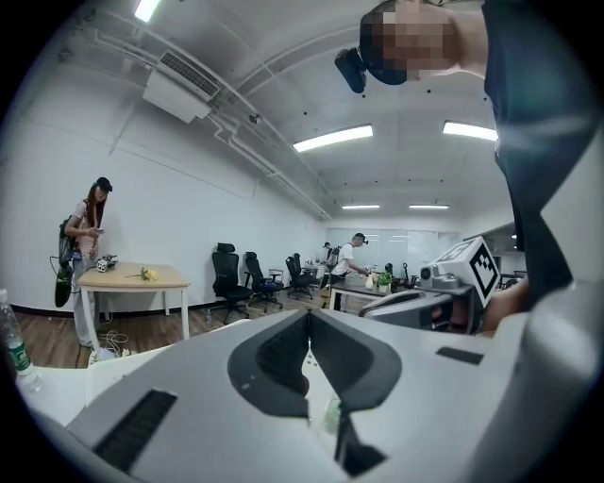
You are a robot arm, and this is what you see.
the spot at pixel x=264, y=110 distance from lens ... 206 cm.
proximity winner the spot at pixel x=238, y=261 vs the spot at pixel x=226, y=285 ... The spot at pixel x=226, y=285.
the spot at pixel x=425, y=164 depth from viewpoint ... 279 cm.
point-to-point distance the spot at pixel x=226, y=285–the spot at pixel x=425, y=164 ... 519 cm.
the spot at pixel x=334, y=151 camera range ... 314 cm.
